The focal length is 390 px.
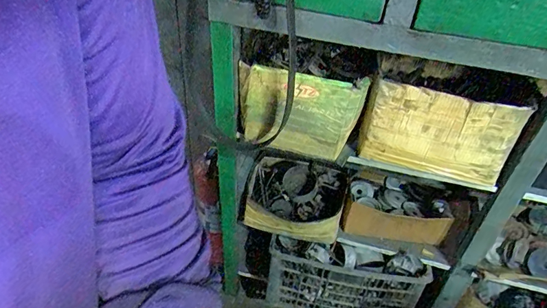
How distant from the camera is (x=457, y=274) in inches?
38.86

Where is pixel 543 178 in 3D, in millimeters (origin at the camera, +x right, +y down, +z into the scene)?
(560, 50, 807)

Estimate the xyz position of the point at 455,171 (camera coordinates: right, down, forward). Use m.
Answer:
(0.368, 0.035, 0.786)

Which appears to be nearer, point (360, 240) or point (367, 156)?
point (367, 156)

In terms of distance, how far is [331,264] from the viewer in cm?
99.0

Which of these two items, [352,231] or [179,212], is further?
[352,231]

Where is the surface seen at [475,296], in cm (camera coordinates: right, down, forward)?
(54.4, 38.4, 105.1)

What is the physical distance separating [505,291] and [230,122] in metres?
0.825

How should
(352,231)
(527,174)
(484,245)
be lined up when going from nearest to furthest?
(527,174), (484,245), (352,231)

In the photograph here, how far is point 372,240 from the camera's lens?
1.017 meters

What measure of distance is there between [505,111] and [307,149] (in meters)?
0.374

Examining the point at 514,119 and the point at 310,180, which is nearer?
the point at 514,119

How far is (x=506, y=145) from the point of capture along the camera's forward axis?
28.96 inches

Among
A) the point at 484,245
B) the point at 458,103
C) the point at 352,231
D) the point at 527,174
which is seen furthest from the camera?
the point at 352,231

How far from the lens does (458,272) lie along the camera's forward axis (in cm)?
98.0

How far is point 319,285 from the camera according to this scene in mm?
1048

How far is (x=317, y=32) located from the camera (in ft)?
2.285

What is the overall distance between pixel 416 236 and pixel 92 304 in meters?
0.836

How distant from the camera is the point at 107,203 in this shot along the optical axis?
0.295 meters

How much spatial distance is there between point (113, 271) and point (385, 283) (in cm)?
84.9

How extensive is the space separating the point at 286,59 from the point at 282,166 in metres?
0.353

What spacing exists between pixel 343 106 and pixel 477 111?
238mm

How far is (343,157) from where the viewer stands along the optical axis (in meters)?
0.879
